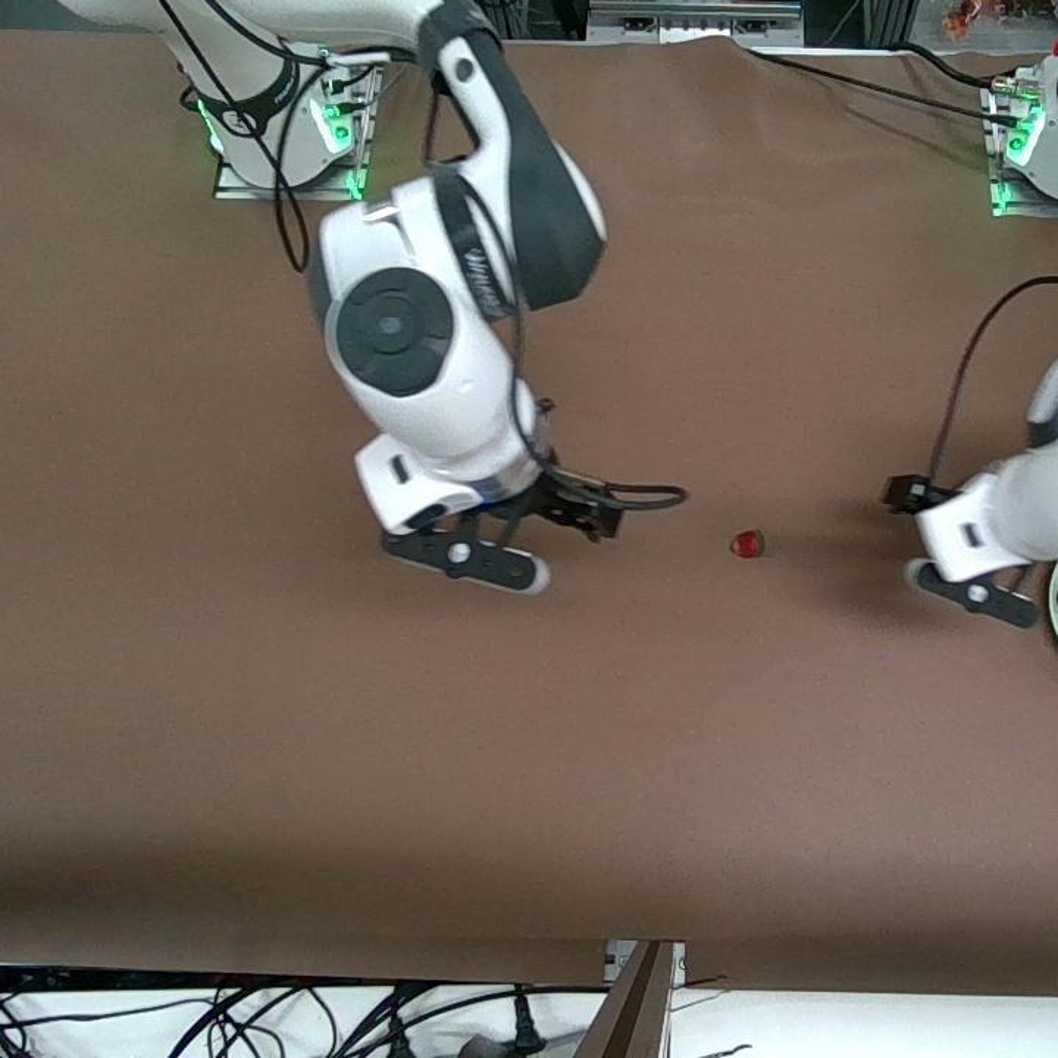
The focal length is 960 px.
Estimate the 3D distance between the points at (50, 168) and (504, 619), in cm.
88.4
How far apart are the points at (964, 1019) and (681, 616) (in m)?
0.496
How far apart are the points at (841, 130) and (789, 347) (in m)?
0.334
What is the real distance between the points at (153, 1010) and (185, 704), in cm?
30.2
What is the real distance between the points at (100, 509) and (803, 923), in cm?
91.6
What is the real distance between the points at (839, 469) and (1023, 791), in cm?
40.7
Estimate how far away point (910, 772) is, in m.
1.021
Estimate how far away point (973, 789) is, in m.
1.014
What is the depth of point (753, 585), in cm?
108.8
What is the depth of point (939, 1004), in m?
0.952
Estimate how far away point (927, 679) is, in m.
1.055
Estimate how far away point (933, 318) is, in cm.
119.4
